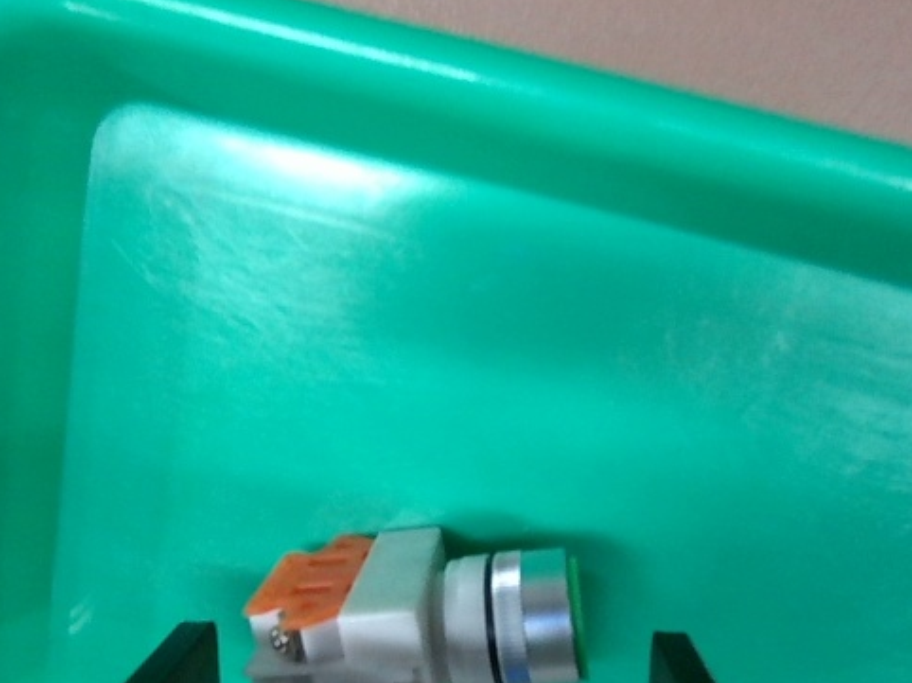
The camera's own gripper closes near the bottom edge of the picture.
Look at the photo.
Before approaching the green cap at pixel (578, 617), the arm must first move 2.9 cm right and 2.3 cm up.
